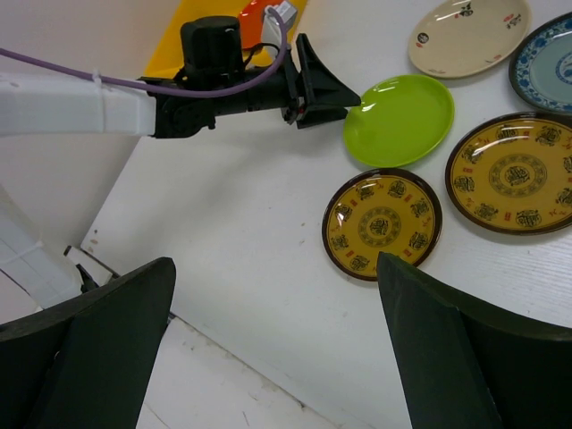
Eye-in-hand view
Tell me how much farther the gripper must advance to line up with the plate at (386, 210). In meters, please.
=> 0.216 meters
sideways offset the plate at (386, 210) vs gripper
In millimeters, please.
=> 133 millimeters right
